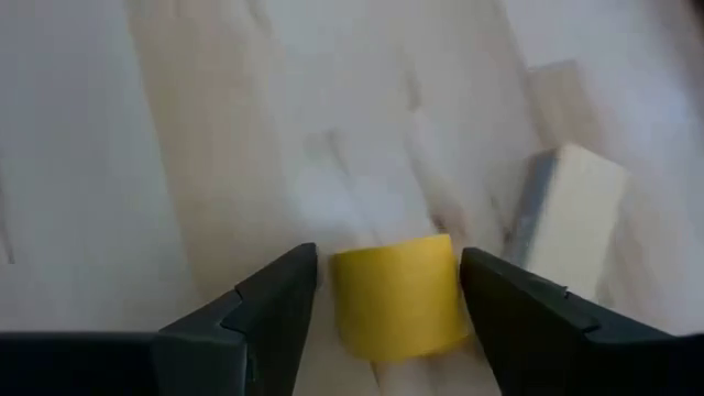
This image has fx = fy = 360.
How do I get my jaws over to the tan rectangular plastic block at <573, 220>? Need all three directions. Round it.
right 6 centimetres, up 1 centimetre, forward 0 centimetres
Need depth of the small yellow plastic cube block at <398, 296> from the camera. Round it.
9 centimetres
